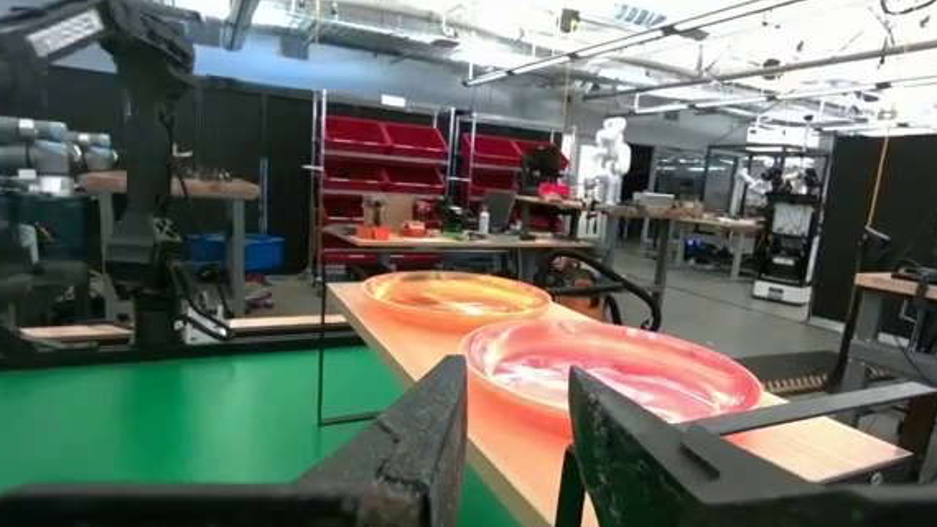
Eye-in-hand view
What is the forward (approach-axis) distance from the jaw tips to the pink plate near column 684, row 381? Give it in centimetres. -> About 16.2 cm.
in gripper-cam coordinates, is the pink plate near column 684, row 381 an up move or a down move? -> Down.
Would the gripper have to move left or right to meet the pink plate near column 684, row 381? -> Right.
